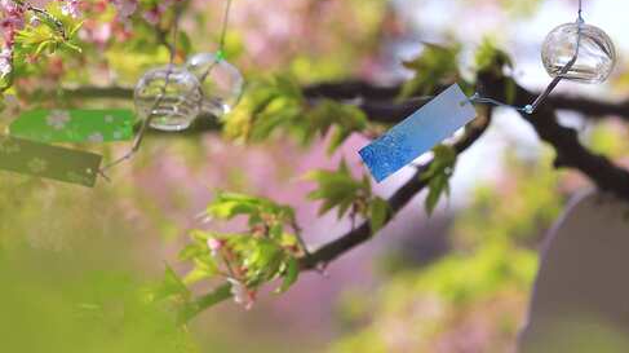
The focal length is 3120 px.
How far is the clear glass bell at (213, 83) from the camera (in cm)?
330.7
